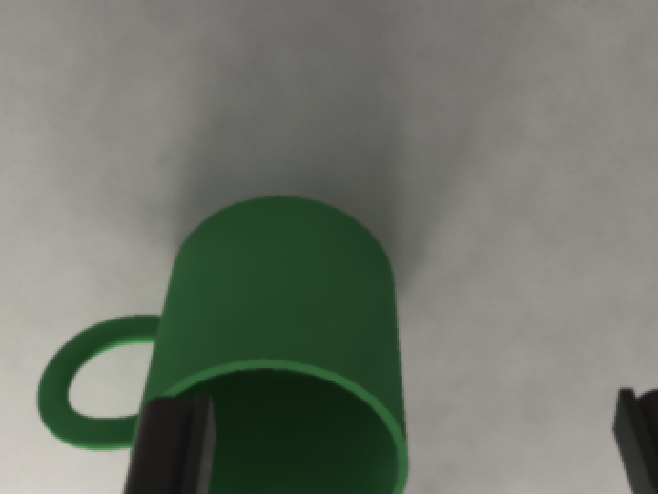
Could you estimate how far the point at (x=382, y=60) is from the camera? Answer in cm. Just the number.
33.7

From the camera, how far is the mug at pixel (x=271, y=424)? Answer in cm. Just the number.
38.7

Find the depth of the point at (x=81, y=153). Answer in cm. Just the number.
35.7

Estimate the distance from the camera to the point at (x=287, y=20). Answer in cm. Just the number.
32.9

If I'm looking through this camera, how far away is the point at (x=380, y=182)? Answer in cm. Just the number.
36.3

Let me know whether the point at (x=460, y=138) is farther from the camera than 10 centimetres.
yep

